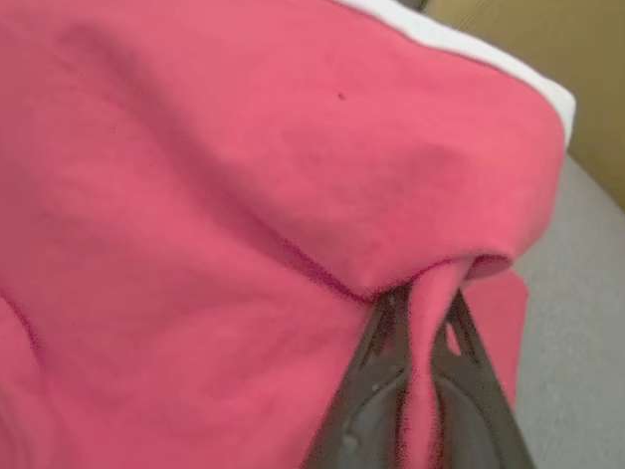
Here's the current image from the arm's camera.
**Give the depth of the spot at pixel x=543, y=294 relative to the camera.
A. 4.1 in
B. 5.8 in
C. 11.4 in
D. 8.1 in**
C.

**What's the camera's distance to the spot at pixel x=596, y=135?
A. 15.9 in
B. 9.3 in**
A.

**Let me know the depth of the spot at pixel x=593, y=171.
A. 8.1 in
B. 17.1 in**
B.

